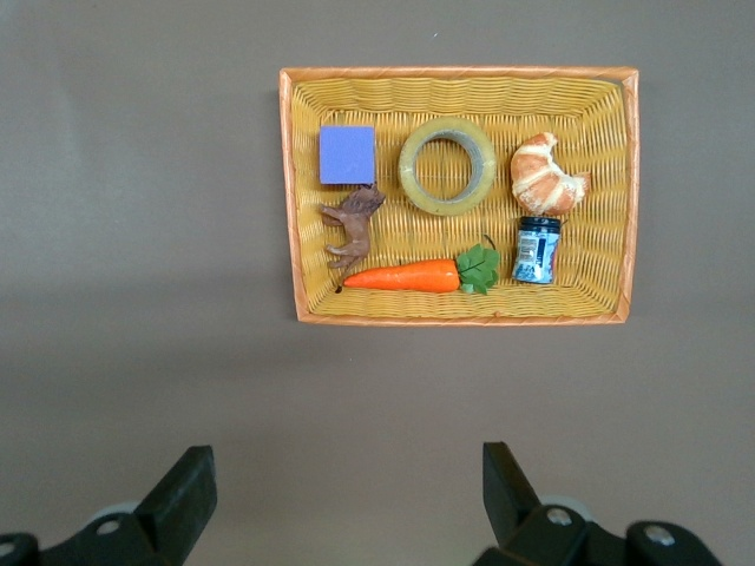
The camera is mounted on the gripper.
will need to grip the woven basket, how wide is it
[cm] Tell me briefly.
roughly 39.1cm
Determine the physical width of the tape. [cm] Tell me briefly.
About 10.9cm.
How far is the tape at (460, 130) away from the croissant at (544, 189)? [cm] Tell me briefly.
Estimated: 11.7cm.
